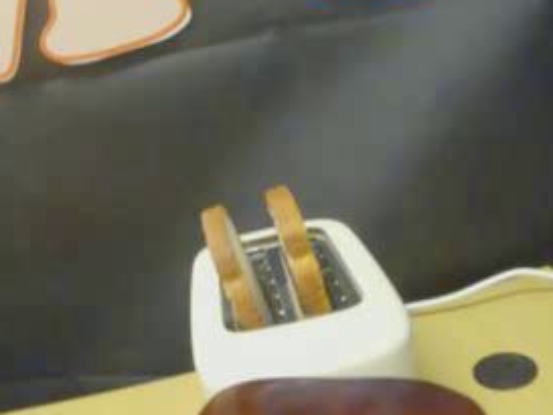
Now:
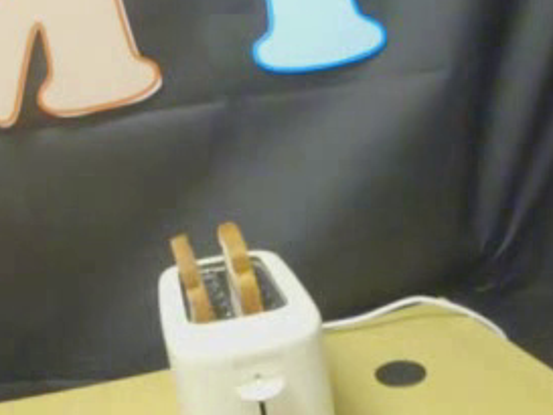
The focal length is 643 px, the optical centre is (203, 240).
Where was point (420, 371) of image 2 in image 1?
[527, 367]
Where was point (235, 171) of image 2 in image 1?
[293, 118]
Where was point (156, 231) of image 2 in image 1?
[200, 197]
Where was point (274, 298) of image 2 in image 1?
[342, 286]
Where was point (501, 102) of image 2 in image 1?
out of view
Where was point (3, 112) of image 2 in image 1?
out of view
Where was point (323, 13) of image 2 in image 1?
out of view
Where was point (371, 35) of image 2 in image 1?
out of view
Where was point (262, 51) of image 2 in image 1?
out of view
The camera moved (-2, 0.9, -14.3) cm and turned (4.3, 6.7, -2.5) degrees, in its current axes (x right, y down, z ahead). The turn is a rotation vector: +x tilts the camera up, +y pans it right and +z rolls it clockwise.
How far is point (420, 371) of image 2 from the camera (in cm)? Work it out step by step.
Same point in image 1: (527, 367)
Lens distortion: too large to triangulate
Depth ~ 62.1 cm
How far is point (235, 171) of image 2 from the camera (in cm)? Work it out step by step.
Same point in image 1: (293, 118)
Lens distortion: too large to triangulate
Depth ~ 76.0 cm
